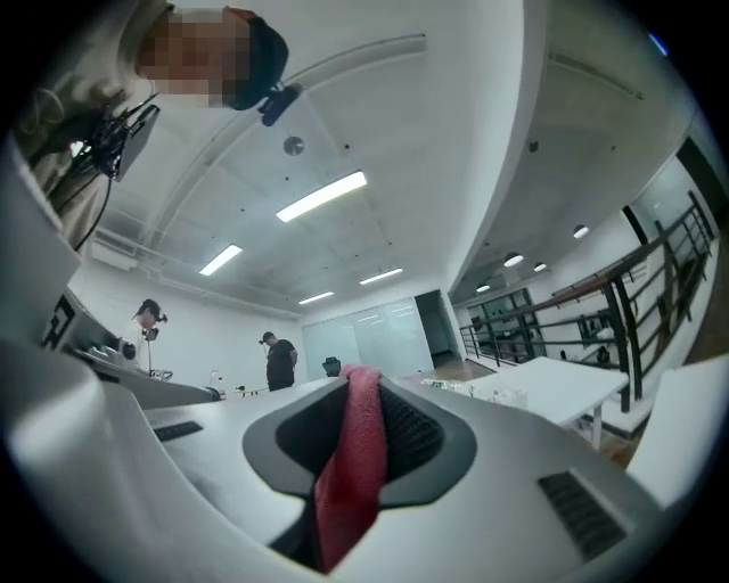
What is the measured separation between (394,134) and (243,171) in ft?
7.37

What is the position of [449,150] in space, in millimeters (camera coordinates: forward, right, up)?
(1727, 1117, 1787)

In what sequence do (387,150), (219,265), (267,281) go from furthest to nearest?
(267,281)
(219,265)
(387,150)

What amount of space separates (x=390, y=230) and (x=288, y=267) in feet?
9.74

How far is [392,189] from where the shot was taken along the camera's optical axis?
115.12 inches

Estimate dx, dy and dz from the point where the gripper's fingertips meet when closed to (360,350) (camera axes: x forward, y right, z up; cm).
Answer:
(518.5, -8.9, -194.5)

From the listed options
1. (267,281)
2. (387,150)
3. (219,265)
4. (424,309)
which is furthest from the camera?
(424,309)

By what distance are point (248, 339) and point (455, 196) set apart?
5993mm

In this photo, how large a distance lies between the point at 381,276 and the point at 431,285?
169.3 cm

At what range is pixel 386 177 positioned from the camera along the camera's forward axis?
263.5cm

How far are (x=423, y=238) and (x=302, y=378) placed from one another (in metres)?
6.09

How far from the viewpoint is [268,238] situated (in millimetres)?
3390

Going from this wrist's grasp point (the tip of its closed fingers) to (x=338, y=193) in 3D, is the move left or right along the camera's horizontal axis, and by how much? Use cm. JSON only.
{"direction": "left", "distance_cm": 28.4}

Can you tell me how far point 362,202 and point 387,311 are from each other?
3.42 metres

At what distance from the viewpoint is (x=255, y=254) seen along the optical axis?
12.332ft

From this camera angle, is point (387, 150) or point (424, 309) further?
point (424, 309)

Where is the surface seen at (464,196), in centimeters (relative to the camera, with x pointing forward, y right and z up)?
(198.7, 138.5, 126.2)

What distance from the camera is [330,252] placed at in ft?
14.62

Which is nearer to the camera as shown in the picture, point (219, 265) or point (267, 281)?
point (219, 265)

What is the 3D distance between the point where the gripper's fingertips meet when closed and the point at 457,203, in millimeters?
2947

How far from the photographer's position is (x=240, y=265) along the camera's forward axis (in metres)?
4.00

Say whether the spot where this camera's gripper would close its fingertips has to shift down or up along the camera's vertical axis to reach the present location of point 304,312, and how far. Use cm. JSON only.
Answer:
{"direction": "down", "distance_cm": 90.3}

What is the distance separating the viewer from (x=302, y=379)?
17.807ft

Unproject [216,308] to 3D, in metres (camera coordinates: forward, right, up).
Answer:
(3.824, -4.016, -0.551)

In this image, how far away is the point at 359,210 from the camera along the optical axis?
3.26 meters

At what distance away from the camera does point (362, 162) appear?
2.30m

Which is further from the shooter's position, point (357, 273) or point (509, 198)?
point (357, 273)
